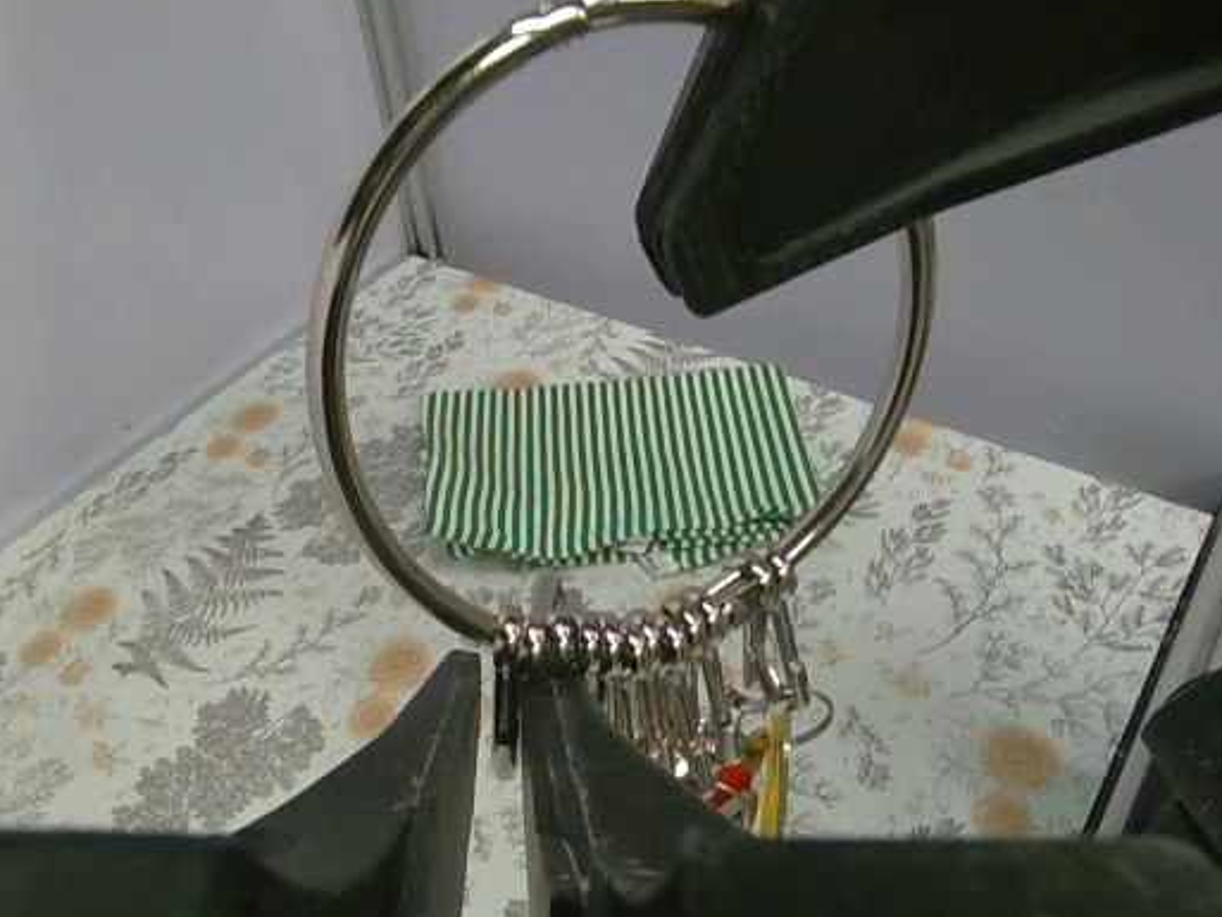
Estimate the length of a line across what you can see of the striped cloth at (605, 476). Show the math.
Real size ~ 26.5 cm
Opposite edges: (427, 492), (809, 458)
Size in the image = sqrt((809 - 427)**2 + (492 - 458)**2) = 384 px
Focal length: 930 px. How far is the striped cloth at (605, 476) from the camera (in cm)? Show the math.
Distance from the camera = focal length * real size / size in the image = 930 * 26.5 / 384 = 64.2 cm
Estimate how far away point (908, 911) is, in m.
0.03
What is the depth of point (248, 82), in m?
0.75
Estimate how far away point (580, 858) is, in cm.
7.2
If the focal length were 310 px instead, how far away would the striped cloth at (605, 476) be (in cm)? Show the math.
Distance from the camera = focal length * real size / size in the image = 310 * 26.5 / 384 = 21.4 cm
